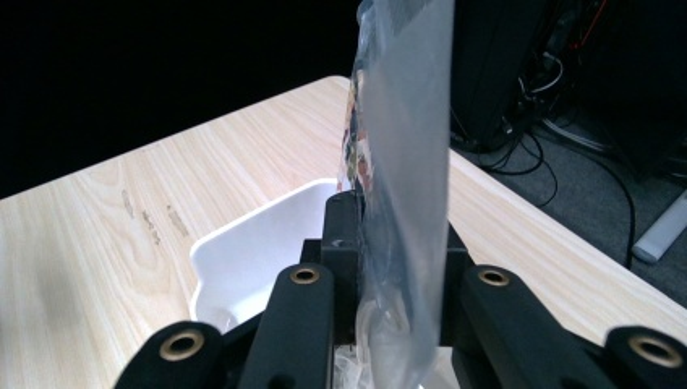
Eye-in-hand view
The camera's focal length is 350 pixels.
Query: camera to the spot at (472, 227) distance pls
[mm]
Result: The spot at (472, 227) has a depth from the camera of 356 mm.
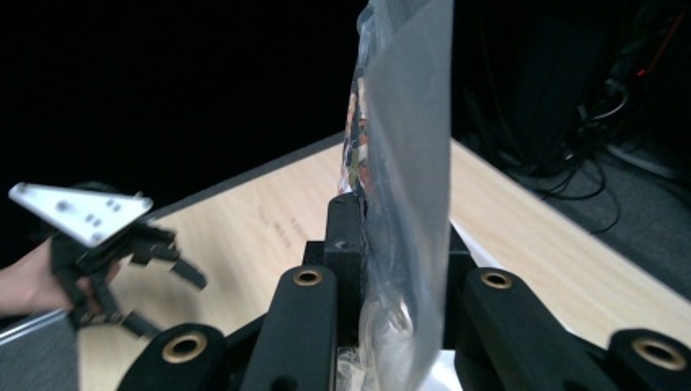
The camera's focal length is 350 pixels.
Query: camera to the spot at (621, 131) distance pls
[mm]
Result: The spot at (621, 131) has a depth from the camera of 1516 mm.
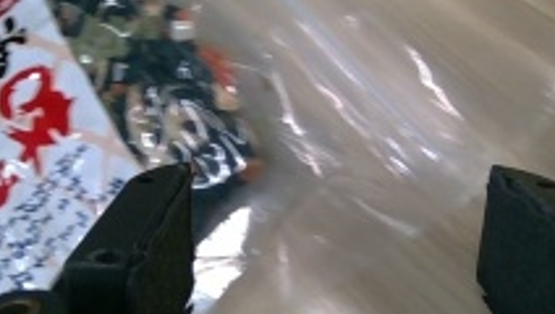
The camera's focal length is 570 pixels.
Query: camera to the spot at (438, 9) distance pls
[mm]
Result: The spot at (438, 9) has a depth from the camera of 125 mm.
